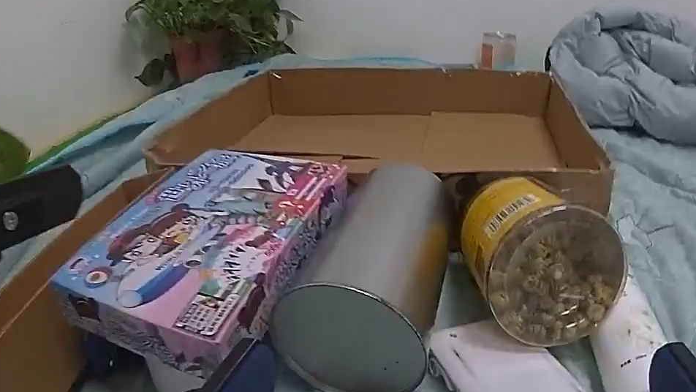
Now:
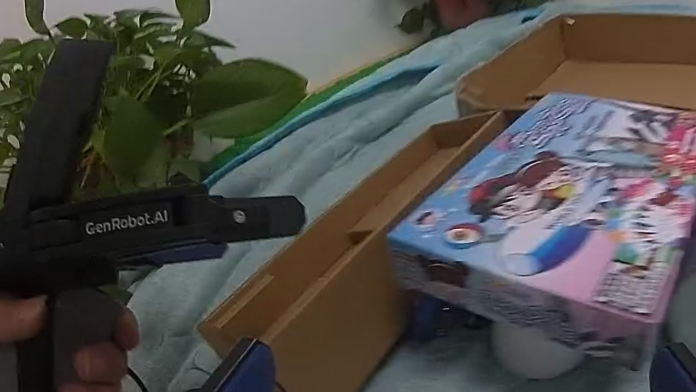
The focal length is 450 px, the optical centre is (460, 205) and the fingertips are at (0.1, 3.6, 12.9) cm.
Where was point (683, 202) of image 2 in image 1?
[275, 243]
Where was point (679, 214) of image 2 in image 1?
[267, 253]
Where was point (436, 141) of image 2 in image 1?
[126, 195]
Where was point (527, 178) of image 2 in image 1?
[157, 228]
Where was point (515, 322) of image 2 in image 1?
[137, 349]
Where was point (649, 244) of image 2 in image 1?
[231, 279]
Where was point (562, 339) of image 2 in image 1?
[168, 362]
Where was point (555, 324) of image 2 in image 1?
[158, 348]
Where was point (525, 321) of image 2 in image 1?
[141, 347]
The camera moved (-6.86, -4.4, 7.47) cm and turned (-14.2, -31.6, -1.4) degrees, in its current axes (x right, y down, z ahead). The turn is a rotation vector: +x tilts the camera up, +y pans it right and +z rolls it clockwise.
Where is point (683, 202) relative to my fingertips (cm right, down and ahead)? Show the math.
Match in image 1: (275, 243)
Lens distortion: too large to triangulate
Depth by eye ~ 19.4 cm
Right of the camera ~ 10.6 cm
Down from the camera ~ -0.1 cm
From the fingertips = (right, down, depth) - fingertips = (10.6, -0.1, 19.4) - (0.1, 3.6, 12.9) = (10.5, -3.7, 6.5) cm
Between the fingers? no
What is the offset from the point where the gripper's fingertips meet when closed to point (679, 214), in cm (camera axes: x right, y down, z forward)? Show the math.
Match in image 1: (267, 253)
Lens distortion: too large to triangulate
Depth by eye ~ 18.7 cm
Right of the camera ~ 9.9 cm
Down from the camera ~ 0.4 cm
From the fingertips = (right, down, depth) - fingertips = (9.9, 0.4, 18.7) - (0.1, 3.6, 12.9) = (9.8, -3.2, 5.8) cm
Between the fingers? no
